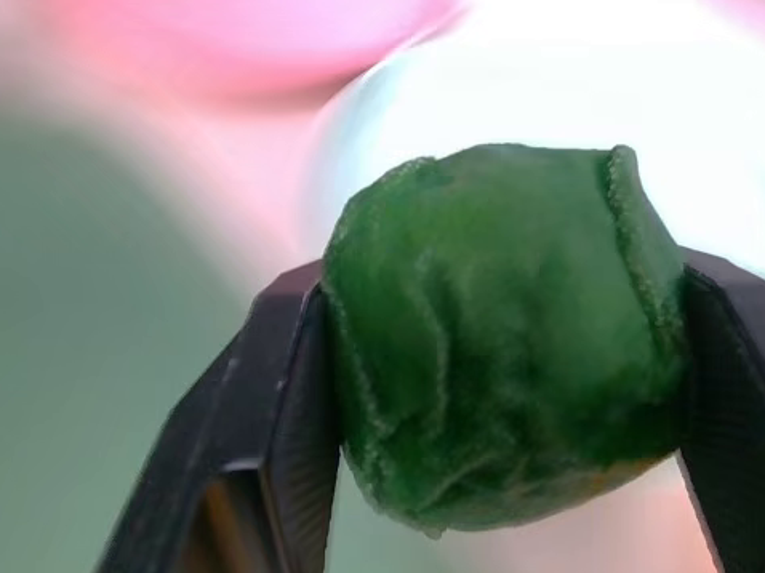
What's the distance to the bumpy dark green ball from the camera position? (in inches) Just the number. 2.8
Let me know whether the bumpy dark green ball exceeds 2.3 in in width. no
